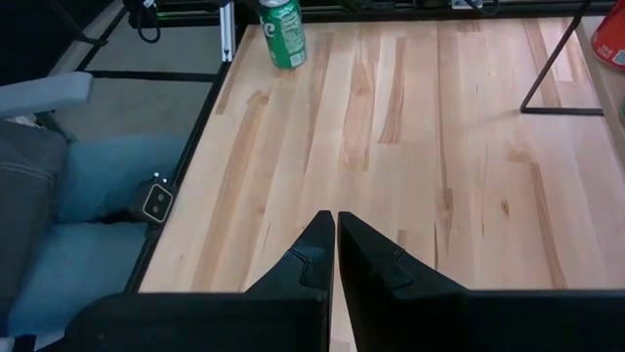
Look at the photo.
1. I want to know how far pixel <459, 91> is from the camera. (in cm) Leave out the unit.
48.8
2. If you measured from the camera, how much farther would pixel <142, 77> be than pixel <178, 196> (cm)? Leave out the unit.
146.7
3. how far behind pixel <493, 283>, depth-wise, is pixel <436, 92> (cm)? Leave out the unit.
14.5
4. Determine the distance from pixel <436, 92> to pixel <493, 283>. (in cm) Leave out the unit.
28.8
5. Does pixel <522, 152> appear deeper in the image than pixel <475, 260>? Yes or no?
yes
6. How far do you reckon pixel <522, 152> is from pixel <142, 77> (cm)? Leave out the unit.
209.0
